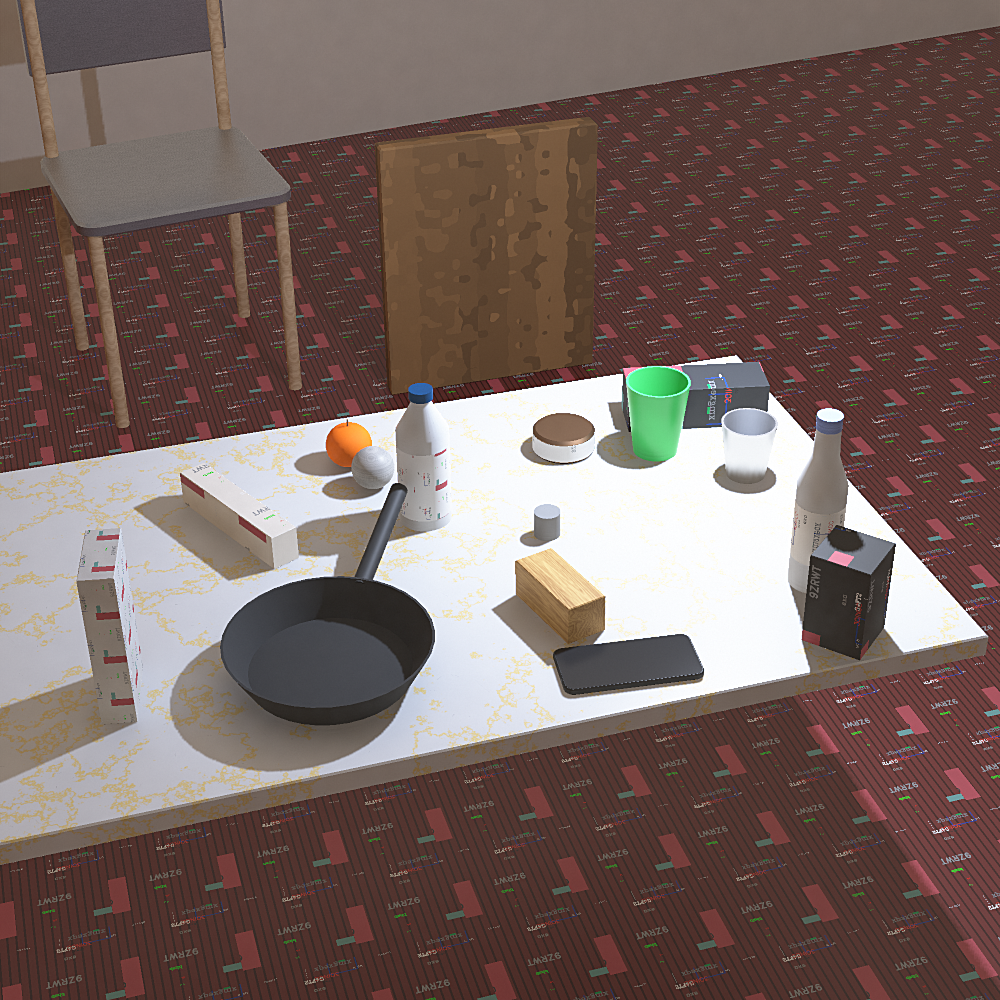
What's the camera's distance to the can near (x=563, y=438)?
approximately 2.30 m
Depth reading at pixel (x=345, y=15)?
approximately 4.79 m
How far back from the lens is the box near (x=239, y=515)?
approximately 2.13 m
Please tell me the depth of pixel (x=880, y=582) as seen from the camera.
approximately 1.92 m
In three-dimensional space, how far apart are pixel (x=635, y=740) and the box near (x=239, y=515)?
approximately 0.90 m
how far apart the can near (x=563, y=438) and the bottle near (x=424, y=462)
approximately 0.25 m
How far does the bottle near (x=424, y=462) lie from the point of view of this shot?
approximately 2.12 m
